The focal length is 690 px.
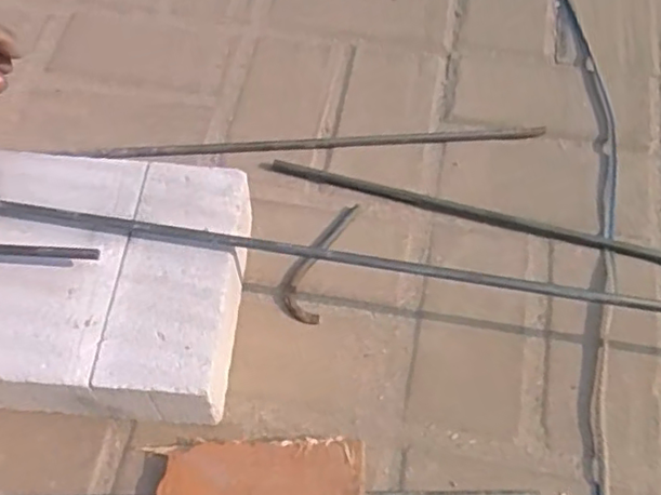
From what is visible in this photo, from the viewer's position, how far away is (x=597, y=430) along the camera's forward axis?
537mm

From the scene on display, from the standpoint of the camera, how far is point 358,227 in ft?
2.081

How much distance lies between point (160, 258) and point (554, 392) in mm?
331

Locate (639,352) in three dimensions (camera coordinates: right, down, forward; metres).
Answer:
(0.251, 0.087, 0.567)

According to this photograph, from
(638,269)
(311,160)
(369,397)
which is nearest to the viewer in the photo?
(369,397)

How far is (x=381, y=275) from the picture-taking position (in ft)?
1.983

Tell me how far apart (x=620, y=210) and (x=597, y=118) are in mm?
103

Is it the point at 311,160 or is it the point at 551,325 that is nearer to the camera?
the point at 551,325

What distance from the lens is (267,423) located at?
542 mm

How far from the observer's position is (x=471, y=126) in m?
0.685

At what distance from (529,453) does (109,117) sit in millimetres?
510

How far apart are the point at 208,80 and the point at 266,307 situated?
274 mm

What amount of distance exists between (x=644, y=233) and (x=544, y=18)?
0.862 ft

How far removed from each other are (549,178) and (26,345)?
0.474 m

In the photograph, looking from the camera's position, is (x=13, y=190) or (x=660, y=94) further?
(x=660, y=94)

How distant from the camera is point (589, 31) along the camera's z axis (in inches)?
29.48

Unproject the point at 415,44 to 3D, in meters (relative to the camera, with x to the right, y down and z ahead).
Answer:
(0.089, -0.212, 0.747)

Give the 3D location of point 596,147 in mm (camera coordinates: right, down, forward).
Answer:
(249, -92, 667)

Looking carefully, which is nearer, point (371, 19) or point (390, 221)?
point (390, 221)

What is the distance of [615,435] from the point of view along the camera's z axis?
535 millimetres

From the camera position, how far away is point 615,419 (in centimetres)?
54.0

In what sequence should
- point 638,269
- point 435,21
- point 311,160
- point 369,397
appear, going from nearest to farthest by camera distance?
point 369,397
point 638,269
point 311,160
point 435,21

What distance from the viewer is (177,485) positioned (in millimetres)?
495
